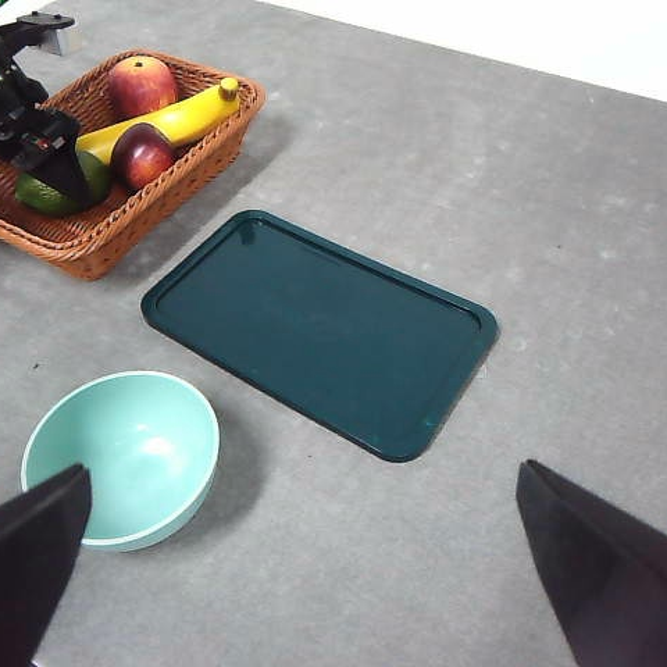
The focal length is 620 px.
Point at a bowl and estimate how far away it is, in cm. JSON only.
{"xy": [141, 427], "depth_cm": 44.3}
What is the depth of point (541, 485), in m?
0.111
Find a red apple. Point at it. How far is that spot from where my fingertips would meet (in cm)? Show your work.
Where the fingertips would meet: pixel (309, 482), depth ≈ 12.3 cm
Red apple: pixel (141, 79), depth ≈ 65.6 cm
Ahead = object depth - fingertip depth = 65.6 - 12.3 = 53.3 cm
Right of the fingertips ≈ -17.1 cm
Down from the fingertips ≈ -29.2 cm
Total distance = sqrt(ahead^2 + right^2 + down^2) = sqrt(53.3^2 + (-17.1)^2 + (-29.2)^2) = 63.1 cm
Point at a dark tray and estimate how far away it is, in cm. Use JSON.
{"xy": [356, 343], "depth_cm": 50.1}
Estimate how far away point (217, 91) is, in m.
0.632
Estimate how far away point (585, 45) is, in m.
0.716
